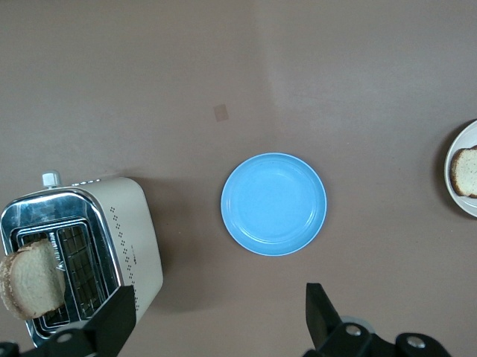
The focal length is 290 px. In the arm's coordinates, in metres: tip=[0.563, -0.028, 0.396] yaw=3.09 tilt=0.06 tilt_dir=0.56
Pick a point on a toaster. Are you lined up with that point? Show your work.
Toaster: pixel (142, 237)
Going straight down, the gripper lands at: (245, 189)
Offset right in the picture ≈ -0.180 m
Offset up in the picture ≈ -0.072 m
Picture right, in the arm's axes = (cos(yaw), sin(yaw)) = (cos(3.09), sin(3.09)) = (-0.999, 0.052)
Picture up, in the arm's axes = (-sin(yaw), cos(yaw)) = (-0.052, -0.999)
Move = offset right · picture right + offset up · picture up = -0.180 · (-0.999, 0.052) + (-0.072) · (-0.052, -0.999) = (0.184, 0.063) m
Target = tip + move = (0.563, -0.028) + (0.184, 0.063) = (0.747, 0.035) m
Length of the move = √(0.184² + 0.063²) = 0.194 m
Lined up (within 0.02 m)? 0.194 ≥ 0.02, so no
